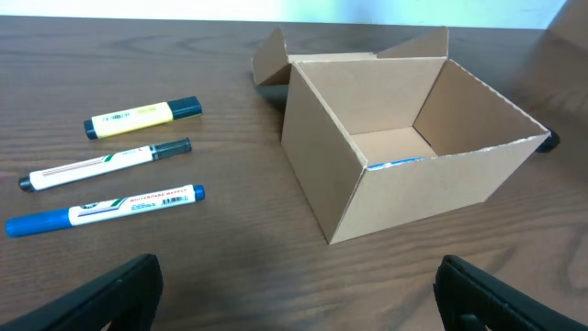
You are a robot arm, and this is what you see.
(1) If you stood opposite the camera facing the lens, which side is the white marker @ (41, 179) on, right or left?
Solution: right
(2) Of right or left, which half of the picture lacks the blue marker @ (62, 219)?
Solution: right
